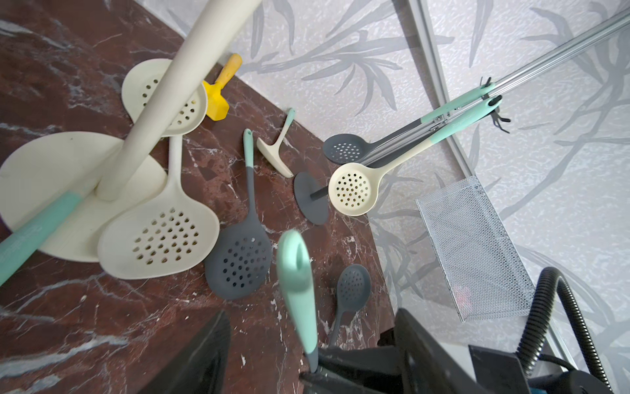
Prompt: How far is the yellow scoop in front of your fingers, counting only the direction they point?
Response: 38.2 centimetres.

Prompt: Relative to my gripper, is the yellow scoop on the left or the right?
Response: Left.

Prompt: In this camera frame, is the yellow scoop above or below where the gripper is pointing, i.e. should it move up or down?
Response: Up.

